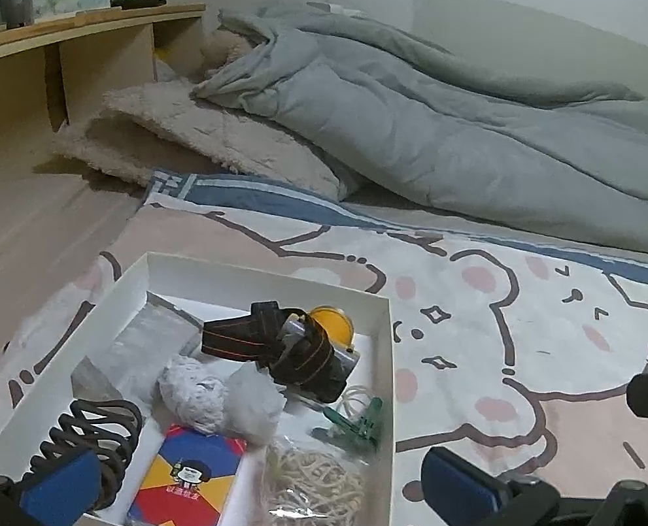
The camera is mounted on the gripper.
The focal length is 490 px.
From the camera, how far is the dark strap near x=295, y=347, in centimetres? 40.7 centimetres
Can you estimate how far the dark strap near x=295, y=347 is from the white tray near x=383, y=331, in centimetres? 12.0 centimetres
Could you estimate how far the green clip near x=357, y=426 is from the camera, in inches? 15.2 inches
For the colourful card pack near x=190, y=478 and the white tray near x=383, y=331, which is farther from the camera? The white tray
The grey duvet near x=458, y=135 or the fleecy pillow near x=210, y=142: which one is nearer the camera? The fleecy pillow
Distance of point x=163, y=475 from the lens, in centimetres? 30.2 centimetres
